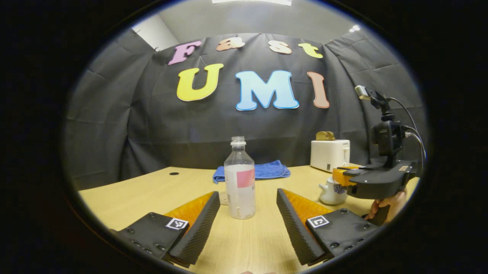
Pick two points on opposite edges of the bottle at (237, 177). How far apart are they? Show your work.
Physical size: about 5.7 cm
Edge pixels: (224, 178), (254, 177)
Size in pixels = sqrt((254 - 224)^2 + (178 - 177)^2) = 30 px
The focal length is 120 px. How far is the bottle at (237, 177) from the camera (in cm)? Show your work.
Depth = focal length * physical size / size in pixels = 120 * 5.7 / 30 = 22.8 cm
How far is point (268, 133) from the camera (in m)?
0.636
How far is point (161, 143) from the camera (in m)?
0.681
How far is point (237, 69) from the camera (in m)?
0.665
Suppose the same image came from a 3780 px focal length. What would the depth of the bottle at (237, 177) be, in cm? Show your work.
Depth = focal length * physical size / size in pixels = 3780 * 5.7 / 30 = 718.2 cm
